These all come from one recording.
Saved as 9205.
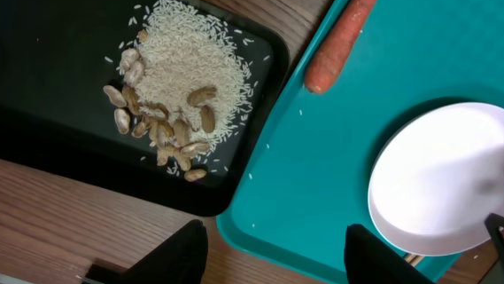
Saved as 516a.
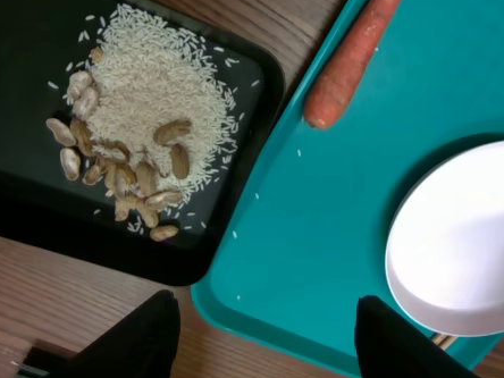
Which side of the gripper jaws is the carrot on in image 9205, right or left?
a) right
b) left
a) right
